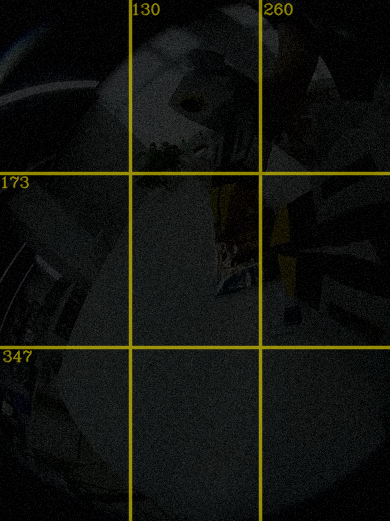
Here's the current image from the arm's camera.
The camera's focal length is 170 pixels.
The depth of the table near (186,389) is 0.19 meters.
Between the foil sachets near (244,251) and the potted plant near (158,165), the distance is 0.95 meters.
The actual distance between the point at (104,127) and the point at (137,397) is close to 3.16 meters.
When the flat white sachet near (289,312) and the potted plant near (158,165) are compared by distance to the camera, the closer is the flat white sachet.
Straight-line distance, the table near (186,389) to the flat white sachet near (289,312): 0.18 meters.
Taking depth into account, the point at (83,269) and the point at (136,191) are 1.61 meters apart.
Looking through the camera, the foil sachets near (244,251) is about 0.14 meters away.
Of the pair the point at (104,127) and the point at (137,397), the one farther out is the point at (104,127).
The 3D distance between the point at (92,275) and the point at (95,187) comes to 1.62 meters.
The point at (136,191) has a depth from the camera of 2.71 meters.
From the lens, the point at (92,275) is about 2.54 meters away.
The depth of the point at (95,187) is 2.65 meters.
